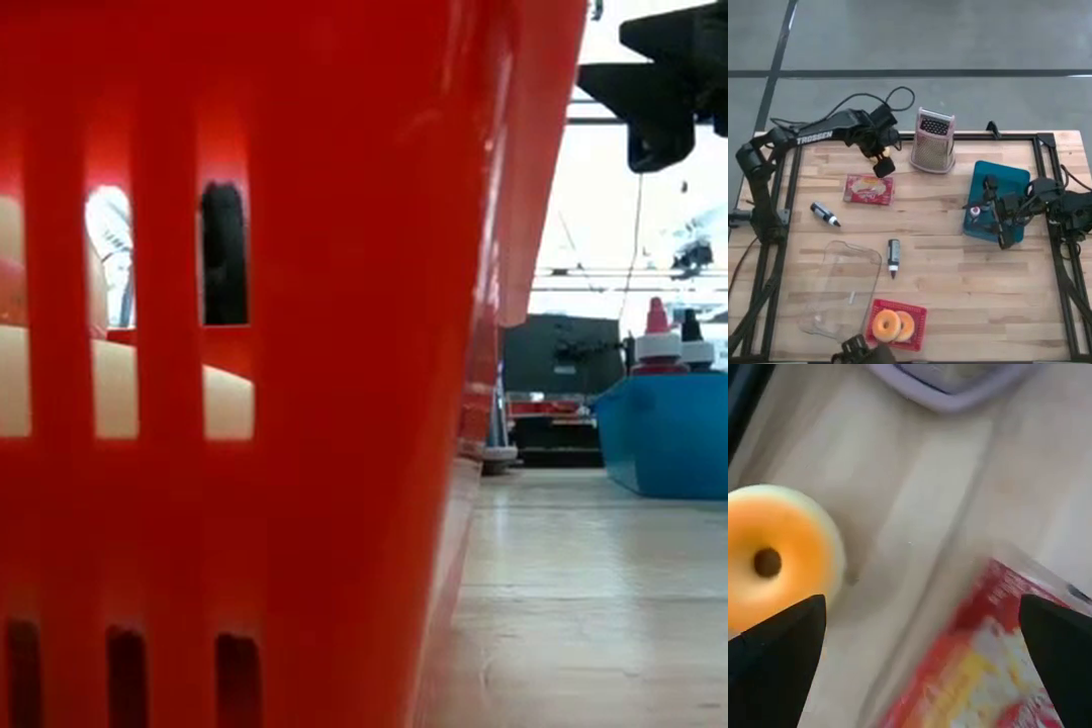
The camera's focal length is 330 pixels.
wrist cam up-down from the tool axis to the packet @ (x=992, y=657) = down: 6 centimeters
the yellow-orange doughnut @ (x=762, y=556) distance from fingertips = 11 centimeters
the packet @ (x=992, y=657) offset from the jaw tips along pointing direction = 5 centimeters
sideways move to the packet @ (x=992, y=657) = right: 4 centimeters
